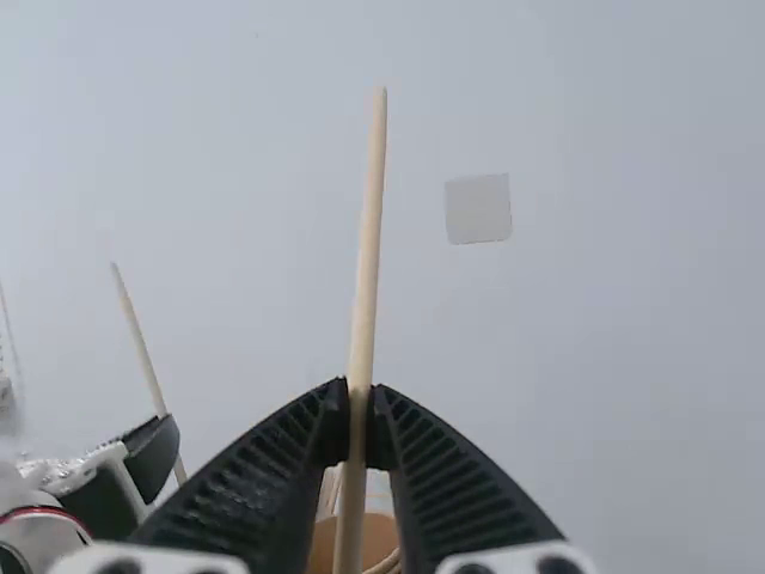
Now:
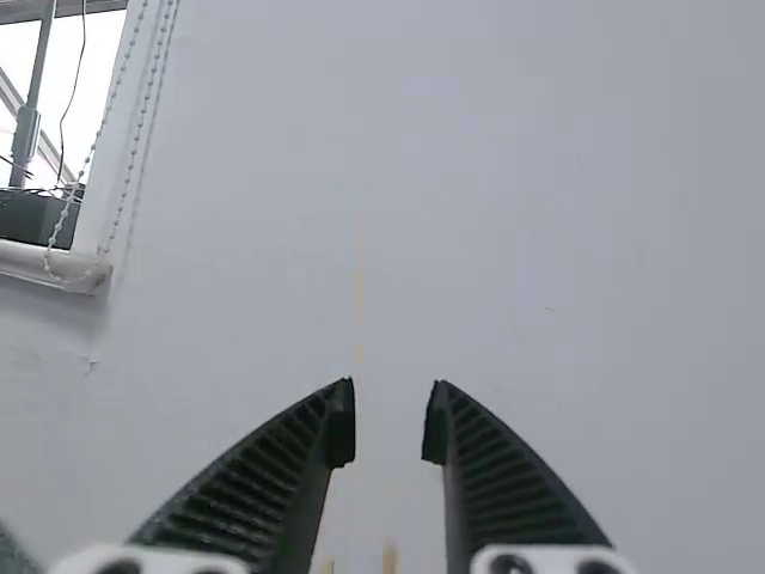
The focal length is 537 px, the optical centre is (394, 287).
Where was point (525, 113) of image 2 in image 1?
[253, 182]
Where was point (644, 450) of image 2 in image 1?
[383, 344]
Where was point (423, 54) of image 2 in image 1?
[179, 162]
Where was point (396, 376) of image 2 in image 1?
[243, 362]
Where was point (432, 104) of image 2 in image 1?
[197, 192]
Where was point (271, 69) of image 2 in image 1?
[81, 199]
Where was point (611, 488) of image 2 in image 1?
[375, 371]
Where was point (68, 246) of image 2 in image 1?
out of view
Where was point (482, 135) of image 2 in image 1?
[235, 203]
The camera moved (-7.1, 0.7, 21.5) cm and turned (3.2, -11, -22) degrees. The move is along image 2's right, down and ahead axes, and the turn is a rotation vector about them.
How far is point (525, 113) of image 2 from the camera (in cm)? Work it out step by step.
Same point in image 1: (253, 182)
Lens distortion: small
Without the rotation = (253, 182) rotated by (-3.2, 11, 22) degrees = (399, 190)
Shift in x = 399 - 525 = -126 px
Pixels from centre = 399 - 394 = 5 px
Depth = (focal length · move right - pixels from centre · move ahead) / shift = (537 · (-7.1) - 5 · 21.5) / (-126) = (-3812.7 - 107.5) / (-126) = -3920.2 / (-126) = 31.1 cm
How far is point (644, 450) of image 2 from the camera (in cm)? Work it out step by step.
Same point in image 1: (383, 344)
Lens distortion: small
Without the rotation = (383, 344) rotated by (-3.2, 11, 22) degrees = (458, 386)
Shift in x = 458 - 644 = -186 px
Pixels from centre = 458 - 394 = 64 px
Depth = (focal length · move right - pixels from centre · move ahead) / shift = (537 · (-7.1) - 64 · 21.5) / (-186) = (-3812.7 - 1376) / (-186) = -5188.7 / (-186) = 27.9 cm
